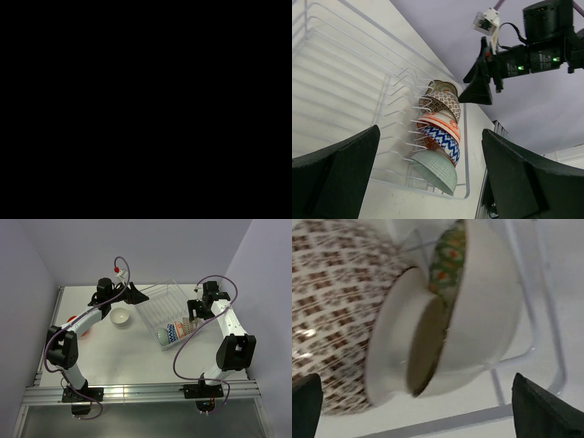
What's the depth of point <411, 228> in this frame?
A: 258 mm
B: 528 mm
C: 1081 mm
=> A: 258 mm
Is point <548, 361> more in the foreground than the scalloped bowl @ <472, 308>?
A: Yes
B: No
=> B: No
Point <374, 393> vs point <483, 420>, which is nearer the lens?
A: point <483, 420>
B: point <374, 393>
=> B: point <374, 393>
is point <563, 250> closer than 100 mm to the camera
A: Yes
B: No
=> B: No
